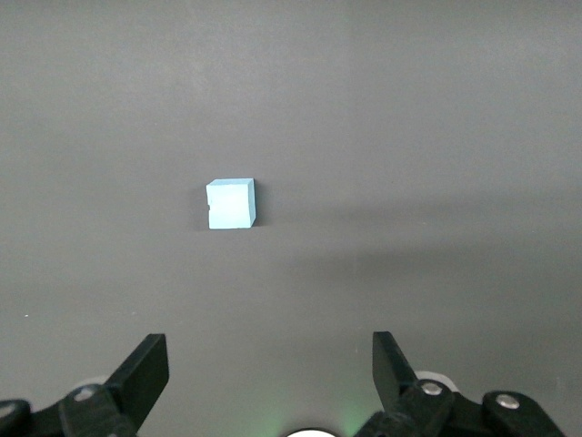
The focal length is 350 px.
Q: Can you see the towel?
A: Nope
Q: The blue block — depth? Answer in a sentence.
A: The camera is 19.2 in from the blue block.
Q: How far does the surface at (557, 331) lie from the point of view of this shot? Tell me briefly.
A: Roughly 23.5 in.
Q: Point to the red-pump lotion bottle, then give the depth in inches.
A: I don't see any red-pump lotion bottle in this image.
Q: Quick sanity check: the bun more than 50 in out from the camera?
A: I can't see the bun here.
